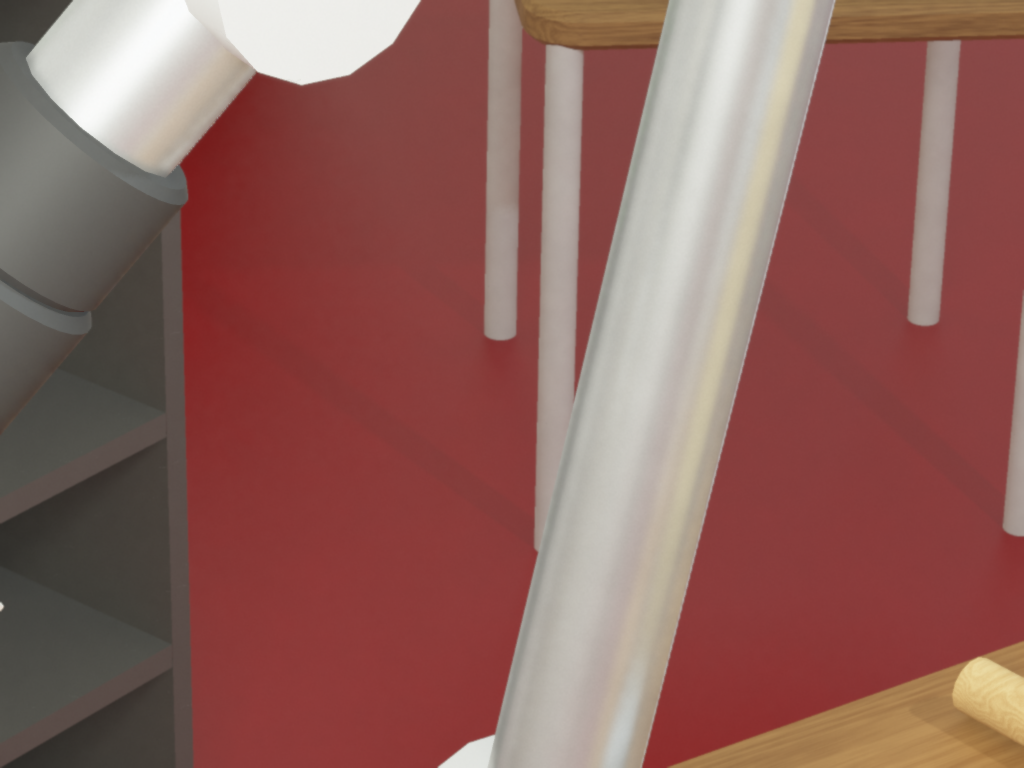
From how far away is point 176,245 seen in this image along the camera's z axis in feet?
7.921

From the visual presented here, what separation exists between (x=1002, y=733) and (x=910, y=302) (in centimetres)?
183.9

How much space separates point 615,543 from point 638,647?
4.0 cm

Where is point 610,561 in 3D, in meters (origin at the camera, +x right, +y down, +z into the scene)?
(0.032, 0.058, 1.264)

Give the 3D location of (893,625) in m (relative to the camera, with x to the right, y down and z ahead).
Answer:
(0.293, 0.186, 2.947)

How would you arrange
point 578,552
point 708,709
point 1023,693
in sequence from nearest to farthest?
1. point 578,552
2. point 1023,693
3. point 708,709

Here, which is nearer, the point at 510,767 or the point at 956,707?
the point at 510,767

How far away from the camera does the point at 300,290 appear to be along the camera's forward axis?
3.450m

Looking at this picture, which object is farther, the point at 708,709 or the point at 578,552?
the point at 708,709

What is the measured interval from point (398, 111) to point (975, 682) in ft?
7.470

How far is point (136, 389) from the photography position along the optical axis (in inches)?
97.16

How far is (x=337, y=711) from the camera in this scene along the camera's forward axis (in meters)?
2.823

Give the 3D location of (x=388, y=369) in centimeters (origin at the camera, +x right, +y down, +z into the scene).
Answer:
(-10.7, -1.3, 331.5)

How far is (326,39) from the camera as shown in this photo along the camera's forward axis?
1032mm

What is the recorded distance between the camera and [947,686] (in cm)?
163.2

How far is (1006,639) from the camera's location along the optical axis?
115.42 inches

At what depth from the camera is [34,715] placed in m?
2.457

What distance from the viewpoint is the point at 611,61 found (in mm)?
3940

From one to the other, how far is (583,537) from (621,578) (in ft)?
0.061

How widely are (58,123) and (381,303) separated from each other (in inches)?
94.40

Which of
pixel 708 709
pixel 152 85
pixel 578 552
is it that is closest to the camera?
pixel 152 85

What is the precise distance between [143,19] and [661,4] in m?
1.831
